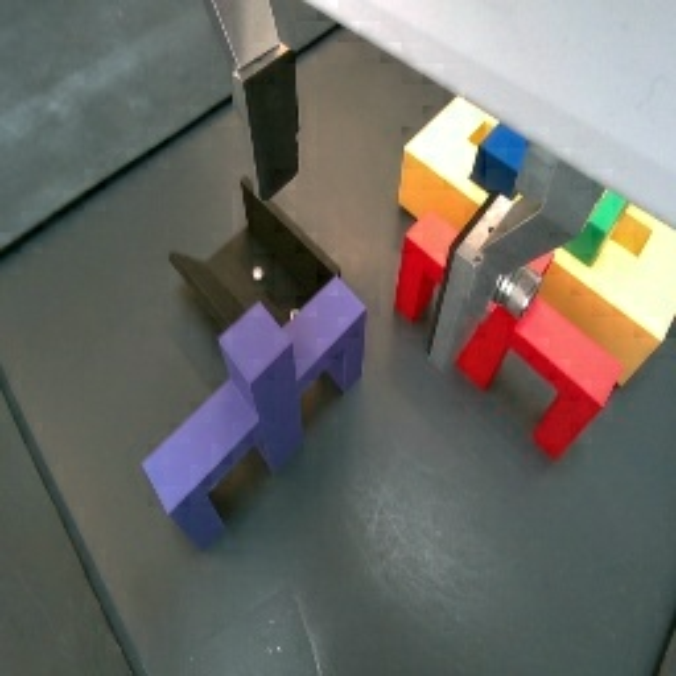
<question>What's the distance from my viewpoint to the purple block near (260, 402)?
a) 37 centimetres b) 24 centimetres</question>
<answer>b) 24 centimetres</answer>
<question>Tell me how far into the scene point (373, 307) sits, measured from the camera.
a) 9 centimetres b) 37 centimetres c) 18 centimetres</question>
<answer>b) 37 centimetres</answer>
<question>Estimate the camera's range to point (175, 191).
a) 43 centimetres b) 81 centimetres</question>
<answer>a) 43 centimetres</answer>
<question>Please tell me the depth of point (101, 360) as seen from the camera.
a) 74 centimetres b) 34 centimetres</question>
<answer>b) 34 centimetres</answer>
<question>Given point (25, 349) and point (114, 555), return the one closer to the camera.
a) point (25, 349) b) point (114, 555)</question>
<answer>b) point (114, 555)</answer>
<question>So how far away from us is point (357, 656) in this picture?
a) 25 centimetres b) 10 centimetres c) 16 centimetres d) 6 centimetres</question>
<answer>a) 25 centimetres</answer>
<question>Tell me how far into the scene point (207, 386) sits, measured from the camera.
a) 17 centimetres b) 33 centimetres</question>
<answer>b) 33 centimetres</answer>
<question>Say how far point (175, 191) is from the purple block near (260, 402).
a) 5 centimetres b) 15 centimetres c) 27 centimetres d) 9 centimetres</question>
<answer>c) 27 centimetres</answer>
